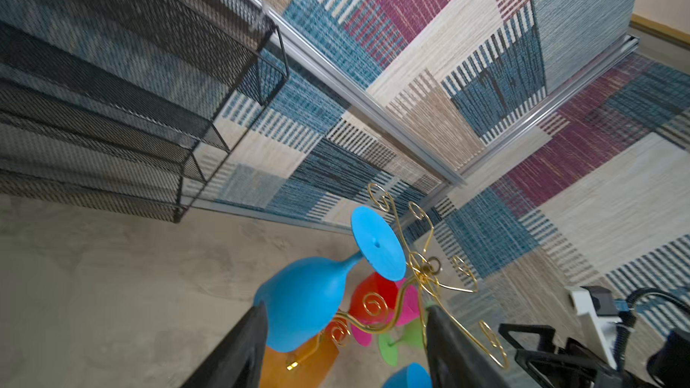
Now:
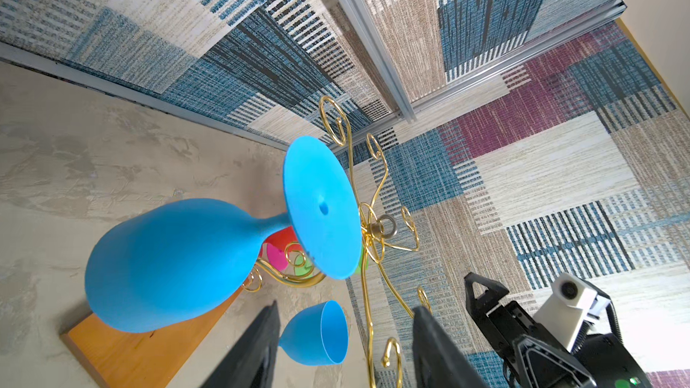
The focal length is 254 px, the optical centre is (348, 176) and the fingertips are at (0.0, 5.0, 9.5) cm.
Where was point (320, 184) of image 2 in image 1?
[371, 230]
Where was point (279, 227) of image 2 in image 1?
[354, 262]
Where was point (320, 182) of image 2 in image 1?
[370, 229]
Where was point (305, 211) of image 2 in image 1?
[364, 242]
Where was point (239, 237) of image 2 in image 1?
[332, 273]
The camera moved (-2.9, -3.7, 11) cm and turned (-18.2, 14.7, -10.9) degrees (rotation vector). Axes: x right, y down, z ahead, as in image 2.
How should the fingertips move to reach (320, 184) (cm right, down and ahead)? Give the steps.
In image 1: (371, 230)
Lens distortion: small, but non-square pixels can throw off triangulation
Depth by eye ≈ 13.2 cm
Right of the camera = (x − centre x) × depth / focal length = (320 − 348) × 13.2 / 254 = -1.5 cm
Down from the camera = (y − centre y) × depth / focal length = (184 − 176) × 13.2 / 254 = 0.4 cm
Offset = (right, down, depth) − fingertips = (-1.5, 0.4, 13.2) − (0.0, 5.0, 9.5) = (-1.5, -4.6, 3.7) cm
Between the fingers? no
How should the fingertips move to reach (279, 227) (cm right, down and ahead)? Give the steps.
In image 1: (354, 262)
Lens distortion: small, but non-square pixels can throw off triangulation
Depth by eye ≈ 15.8 cm
Right of the camera ≈ -4.2 cm
Down from the camera ≈ 2.9 cm
Offset = (right, down, depth) − fingertips = (-4.2, 2.9, 15.8) − (0.0, 5.0, 9.5) = (-4.2, -2.1, 6.3) cm
Between the fingers? no
